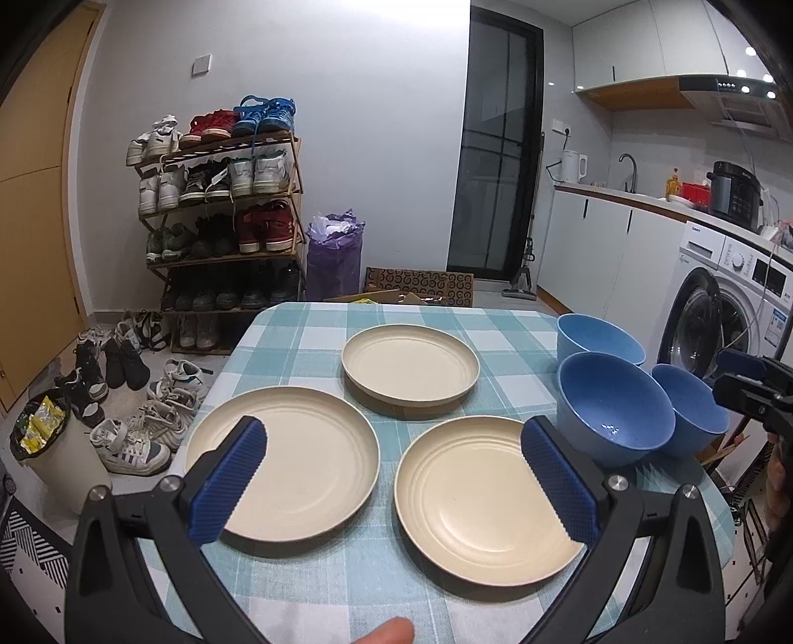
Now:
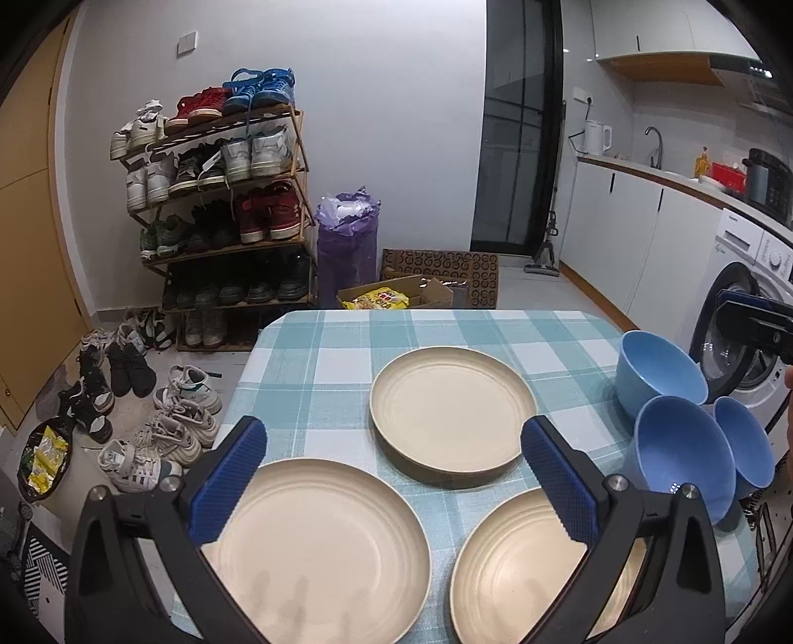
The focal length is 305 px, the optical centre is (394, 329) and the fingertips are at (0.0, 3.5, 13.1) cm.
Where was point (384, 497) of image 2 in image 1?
[346, 415]
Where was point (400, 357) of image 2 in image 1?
[368, 330]
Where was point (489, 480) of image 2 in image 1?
[436, 417]
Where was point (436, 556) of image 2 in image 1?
[387, 466]
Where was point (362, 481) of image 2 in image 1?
[329, 405]
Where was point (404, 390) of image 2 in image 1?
[370, 354]
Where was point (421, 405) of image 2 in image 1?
[383, 364]
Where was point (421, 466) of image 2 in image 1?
[379, 401]
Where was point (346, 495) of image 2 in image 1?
[316, 415]
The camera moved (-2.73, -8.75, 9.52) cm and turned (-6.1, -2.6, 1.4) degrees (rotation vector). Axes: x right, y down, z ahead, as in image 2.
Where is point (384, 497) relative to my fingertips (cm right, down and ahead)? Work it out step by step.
In image 1: (346, 415)
Lens distortion: too large to triangulate
Depth by eye ~ 24.0 cm
Right of the camera ~ -0.9 cm
Down from the camera ~ 14.9 cm
From the fingertips = (right, down, depth) - fingertips = (-0.9, 14.9, 24.0) - (0.0, 3.5, 13.1) = (-0.9, 11.4, 10.9) cm
Is that point where the fingertips would close? no
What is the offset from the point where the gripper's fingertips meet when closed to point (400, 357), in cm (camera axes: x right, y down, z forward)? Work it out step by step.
In image 1: (368, 330)
Lens distortion: small
With the camera's turn undone = (368, 330) rotated by (6.1, 2.6, -1.4) degrees = (381, 298)
Disparity in y = 298 - 357 = -59 px
Pixels from centre = 298 - 329 = -31 px
Depth = (focal length * move down - pixels from centre * move ahead) / disparity = (305 * (-8.75) - (-31) * 9.52) / (-59) = (-2668.75 - (-295.12)) / (-59) = -2373.63 / (-59) = 40.2 cm
Right of the camera = (x - centre x) * depth / focal length = (400 - 394) * 40.2 / 305 = 0.8 cm
Down from the camera = (y - centre y) * depth / focal length = (357 - 329) * 40.2 / 305 = 3.7 cm
From the fingertips = (right, down, depth) - fingertips = (0.8, 3.7, 40.2) - (0.0, 3.5, 13.1) = (0.8, 0.2, 27.1) cm
Is that point where the fingertips would close? no
